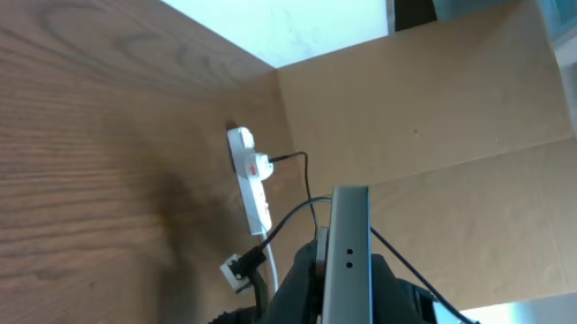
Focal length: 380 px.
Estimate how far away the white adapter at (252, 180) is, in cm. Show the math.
Real size ≈ 6.0 cm
Edge pixels: (239, 183), (270, 176)
Size in pixels = √((270 − 239)² + (183 − 176)²) = 32 px
Distance from the camera = focal length × real size ÷ size in pixels = 380 × 6.0 ÷ 32 = 71.2 cm
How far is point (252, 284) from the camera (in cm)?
45.7
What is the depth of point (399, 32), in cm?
110.5
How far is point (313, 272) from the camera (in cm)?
8.3
